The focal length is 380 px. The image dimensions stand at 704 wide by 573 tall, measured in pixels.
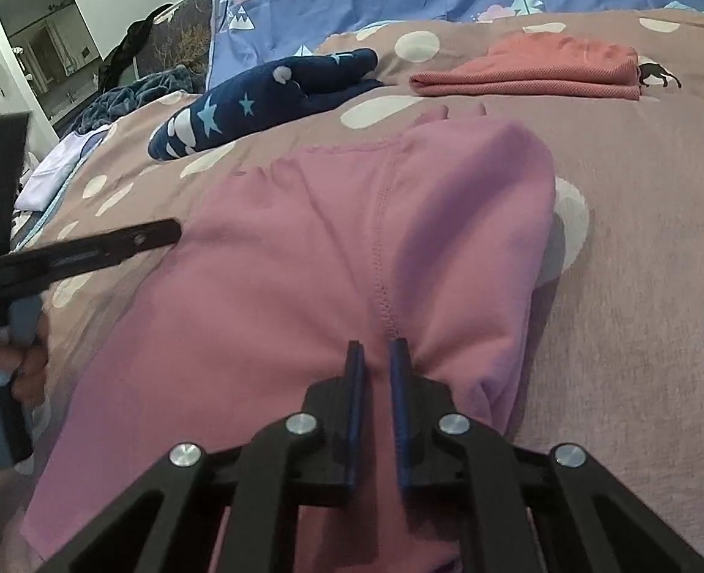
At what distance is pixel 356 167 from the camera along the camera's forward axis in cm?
17.6

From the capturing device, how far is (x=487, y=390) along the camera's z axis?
0.309 ft

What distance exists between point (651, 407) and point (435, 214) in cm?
9.3

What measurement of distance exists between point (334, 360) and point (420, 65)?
19.61 inches

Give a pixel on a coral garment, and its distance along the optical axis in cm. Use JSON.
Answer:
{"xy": [531, 70], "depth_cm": 23.0}

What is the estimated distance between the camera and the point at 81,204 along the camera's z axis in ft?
2.099

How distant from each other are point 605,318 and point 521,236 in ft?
0.128

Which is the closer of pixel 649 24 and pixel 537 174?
pixel 537 174

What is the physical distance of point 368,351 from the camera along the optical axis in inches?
4.77

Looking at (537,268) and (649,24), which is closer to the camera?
(537,268)

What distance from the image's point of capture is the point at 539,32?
1.248 ft

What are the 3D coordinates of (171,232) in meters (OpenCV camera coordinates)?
(-0.119, -0.033, 0.226)

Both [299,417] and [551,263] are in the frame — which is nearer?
[299,417]

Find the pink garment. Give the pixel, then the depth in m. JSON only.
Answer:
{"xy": [316, 260], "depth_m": 0.154}

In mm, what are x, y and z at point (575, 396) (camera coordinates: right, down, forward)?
(62, 32, 89)

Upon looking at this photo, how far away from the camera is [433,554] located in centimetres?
7.7

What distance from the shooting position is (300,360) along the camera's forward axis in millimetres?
130

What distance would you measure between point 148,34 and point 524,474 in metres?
1.658

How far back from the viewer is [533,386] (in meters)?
0.097
